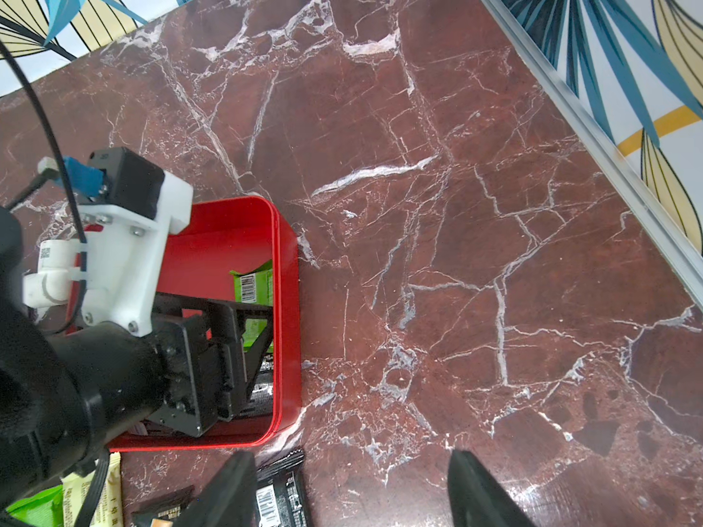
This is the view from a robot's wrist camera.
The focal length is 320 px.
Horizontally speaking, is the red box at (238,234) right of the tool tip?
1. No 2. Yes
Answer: 1.
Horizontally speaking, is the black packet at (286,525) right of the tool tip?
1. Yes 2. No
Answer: 2.
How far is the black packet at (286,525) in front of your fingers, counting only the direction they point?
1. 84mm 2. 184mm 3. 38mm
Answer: 1.
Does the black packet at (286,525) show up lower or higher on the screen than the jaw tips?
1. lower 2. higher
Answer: 1.
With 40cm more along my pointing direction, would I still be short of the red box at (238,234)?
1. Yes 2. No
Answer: 2.
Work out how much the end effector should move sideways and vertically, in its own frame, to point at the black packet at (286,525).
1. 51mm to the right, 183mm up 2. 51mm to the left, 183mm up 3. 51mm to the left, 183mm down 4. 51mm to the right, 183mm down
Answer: 3.
